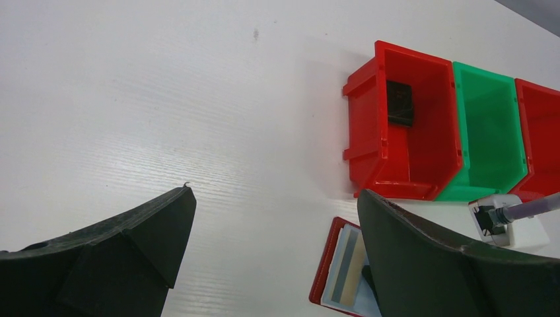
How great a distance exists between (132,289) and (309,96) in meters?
0.323

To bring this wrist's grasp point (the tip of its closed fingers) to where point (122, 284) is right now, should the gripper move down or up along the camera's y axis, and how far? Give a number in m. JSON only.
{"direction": "down", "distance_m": 0.020}

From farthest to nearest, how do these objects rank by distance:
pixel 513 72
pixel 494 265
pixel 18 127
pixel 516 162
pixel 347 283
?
pixel 513 72 → pixel 516 162 → pixel 347 283 → pixel 18 127 → pixel 494 265

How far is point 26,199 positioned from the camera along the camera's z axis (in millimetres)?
255

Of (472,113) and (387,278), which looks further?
(472,113)

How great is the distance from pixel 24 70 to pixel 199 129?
0.169m

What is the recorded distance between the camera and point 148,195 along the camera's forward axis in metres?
0.290

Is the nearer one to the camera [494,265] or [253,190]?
[494,265]

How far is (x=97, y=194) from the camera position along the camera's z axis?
275 millimetres

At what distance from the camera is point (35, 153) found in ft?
0.864

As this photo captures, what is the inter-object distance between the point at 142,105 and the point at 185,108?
4.4 cm

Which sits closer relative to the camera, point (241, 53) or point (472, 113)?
point (241, 53)

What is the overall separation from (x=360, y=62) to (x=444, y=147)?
16.6cm

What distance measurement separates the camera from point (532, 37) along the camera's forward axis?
0.586m

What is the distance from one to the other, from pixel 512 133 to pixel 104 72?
516 millimetres

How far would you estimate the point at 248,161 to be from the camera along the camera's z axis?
1.091 feet

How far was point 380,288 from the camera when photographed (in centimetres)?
11.2

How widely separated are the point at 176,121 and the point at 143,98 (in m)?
0.042

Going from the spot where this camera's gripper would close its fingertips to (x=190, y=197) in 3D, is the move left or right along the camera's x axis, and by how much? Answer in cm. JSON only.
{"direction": "left", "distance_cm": 4.2}

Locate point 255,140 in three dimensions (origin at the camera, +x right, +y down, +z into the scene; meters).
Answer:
(-0.033, -0.025, 0.340)

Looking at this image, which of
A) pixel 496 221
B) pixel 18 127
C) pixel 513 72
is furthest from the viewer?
pixel 513 72

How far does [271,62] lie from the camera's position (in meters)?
0.365

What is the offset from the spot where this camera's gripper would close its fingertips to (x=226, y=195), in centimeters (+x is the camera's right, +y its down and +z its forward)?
(-5.9, 2.1, 16.7)

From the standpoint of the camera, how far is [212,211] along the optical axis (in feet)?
1.014

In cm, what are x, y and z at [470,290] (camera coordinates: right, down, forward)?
(3.8, 2.6, 5.8)

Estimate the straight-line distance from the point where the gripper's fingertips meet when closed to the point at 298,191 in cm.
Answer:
20.0

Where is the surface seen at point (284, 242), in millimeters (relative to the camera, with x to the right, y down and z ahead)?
(1, 92, 331)
